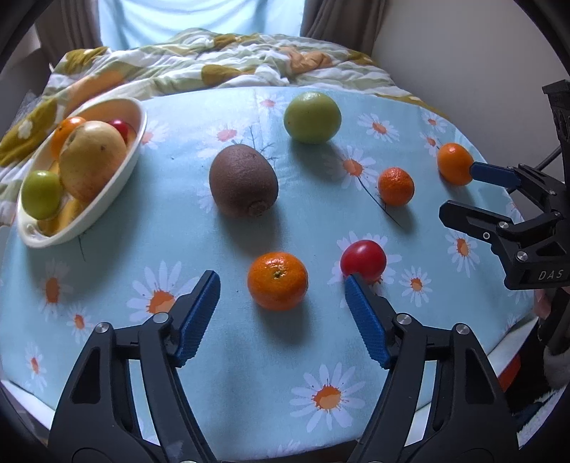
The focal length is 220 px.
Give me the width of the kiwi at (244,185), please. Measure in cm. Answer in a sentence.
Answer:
To fit around the kiwi at (244,185), the fingers should spread 5.0 cm.
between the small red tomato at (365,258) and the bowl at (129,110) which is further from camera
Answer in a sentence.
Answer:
Ranking the small red tomato at (365,258) and the bowl at (129,110) by depth, the farther comes out as the bowl.
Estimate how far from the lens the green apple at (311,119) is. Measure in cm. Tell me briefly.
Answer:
The depth of the green apple at (311,119) is 18.4 cm.
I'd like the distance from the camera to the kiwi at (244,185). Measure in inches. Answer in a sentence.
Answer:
The range from the camera to the kiwi at (244,185) is 5.7 in.
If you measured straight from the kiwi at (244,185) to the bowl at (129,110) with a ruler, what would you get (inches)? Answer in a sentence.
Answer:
A straight line from the kiwi at (244,185) to the bowl at (129,110) would be 7.5 in long.
